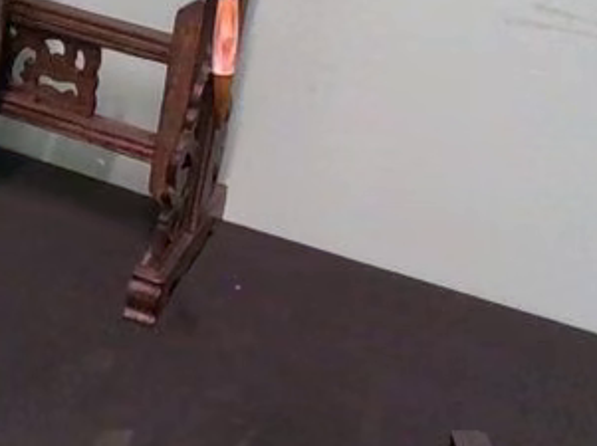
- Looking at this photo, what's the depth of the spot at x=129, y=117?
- 39.1 centimeters
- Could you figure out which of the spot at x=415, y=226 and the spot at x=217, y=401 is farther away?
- The spot at x=415, y=226
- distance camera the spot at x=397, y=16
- 33.9 centimeters
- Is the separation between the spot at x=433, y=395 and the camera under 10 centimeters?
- No
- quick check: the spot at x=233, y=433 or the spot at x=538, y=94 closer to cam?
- The spot at x=233, y=433
